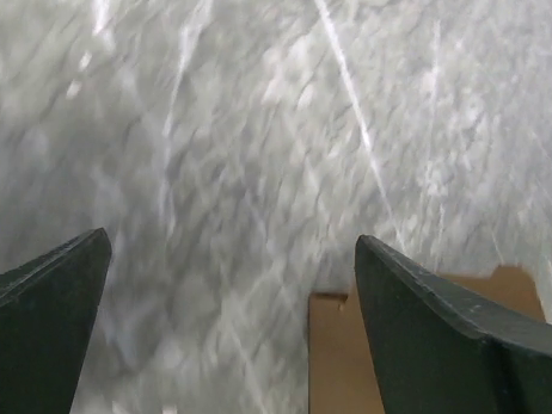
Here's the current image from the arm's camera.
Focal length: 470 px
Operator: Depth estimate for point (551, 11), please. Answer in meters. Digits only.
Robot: 0.348
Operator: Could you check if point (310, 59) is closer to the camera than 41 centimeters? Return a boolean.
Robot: True
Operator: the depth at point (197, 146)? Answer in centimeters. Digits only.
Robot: 18.0
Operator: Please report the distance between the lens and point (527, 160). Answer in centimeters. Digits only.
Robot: 31.8
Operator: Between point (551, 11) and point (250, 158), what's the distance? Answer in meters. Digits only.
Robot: 0.291
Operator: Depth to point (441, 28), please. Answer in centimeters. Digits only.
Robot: 27.1
